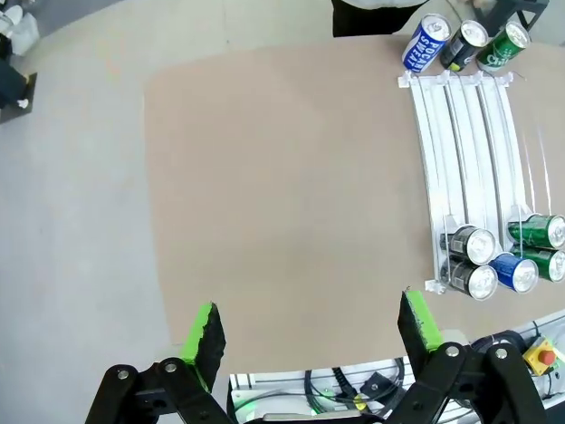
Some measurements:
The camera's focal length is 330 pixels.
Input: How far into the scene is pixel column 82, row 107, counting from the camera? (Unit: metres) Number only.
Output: 1.53
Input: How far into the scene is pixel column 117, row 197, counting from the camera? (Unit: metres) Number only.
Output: 1.51
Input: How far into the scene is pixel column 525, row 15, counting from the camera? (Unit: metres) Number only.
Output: 1.23
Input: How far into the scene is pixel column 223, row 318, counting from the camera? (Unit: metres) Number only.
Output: 0.56
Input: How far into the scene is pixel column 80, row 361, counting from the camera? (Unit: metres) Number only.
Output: 1.57
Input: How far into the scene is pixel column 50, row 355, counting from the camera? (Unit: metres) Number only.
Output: 1.60
